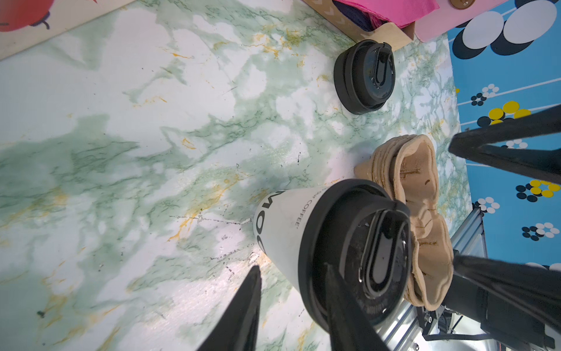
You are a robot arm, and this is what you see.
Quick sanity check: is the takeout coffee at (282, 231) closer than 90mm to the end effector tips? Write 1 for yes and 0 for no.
1
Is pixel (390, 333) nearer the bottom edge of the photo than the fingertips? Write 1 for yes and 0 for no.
1
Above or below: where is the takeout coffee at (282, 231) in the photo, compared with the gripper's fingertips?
above
